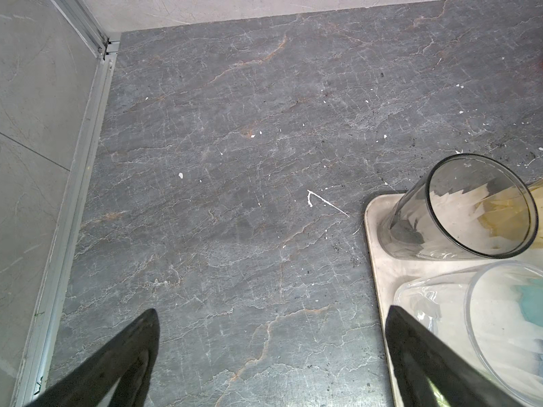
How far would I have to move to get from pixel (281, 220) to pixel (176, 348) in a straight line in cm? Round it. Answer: 20
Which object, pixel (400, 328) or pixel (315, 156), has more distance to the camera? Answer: pixel (315, 156)
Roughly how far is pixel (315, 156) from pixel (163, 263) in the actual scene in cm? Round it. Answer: 27
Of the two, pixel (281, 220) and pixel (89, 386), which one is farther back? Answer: pixel (281, 220)
